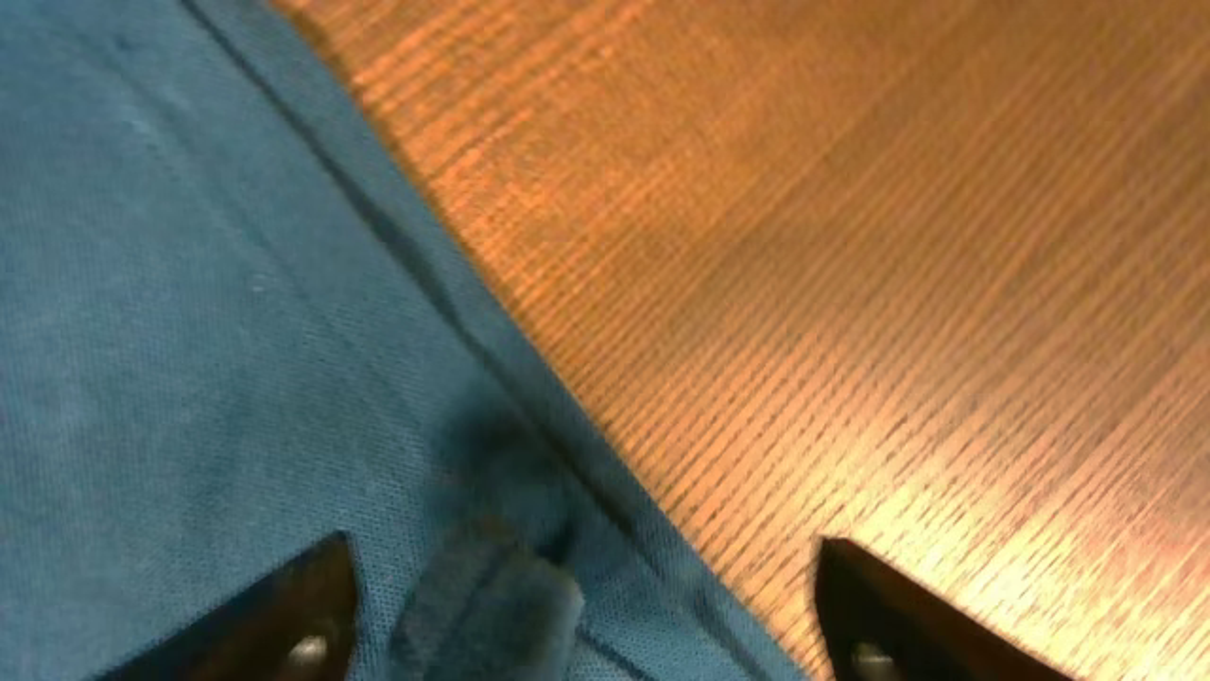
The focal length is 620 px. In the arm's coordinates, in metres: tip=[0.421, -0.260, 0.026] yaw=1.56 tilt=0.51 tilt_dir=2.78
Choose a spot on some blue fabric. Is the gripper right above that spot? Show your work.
Blue fabric: at (278, 386)
Going straight down, the gripper lands at: (571, 517)
Gap right in the picture ~ -0.056 m
Gap up in the picture ~ 0.026 m
Picture right, in the arm's axes = (cos(yaw), sin(yaw)) = (cos(1.56), sin(1.56)) = (0.011, 1.000)
Picture up, in the arm's axes = (-sin(yaw), cos(yaw)) = (-1.000, 0.011)
Move = gap right * picture right + gap up * picture up = -0.056 * (0.011, 1.000) + 0.026 * (-1.000, 0.011) = (-0.027, -0.056) m
Target = tip + move = (0.421, -0.260) + (-0.027, -0.056) = (0.394, -0.316) m
Length of the move = sqrt((-0.027)**2 + (-0.056)**2) = 0.062 m
Lined up (within 0.02 m)? 0.062 >= 0.02, so no
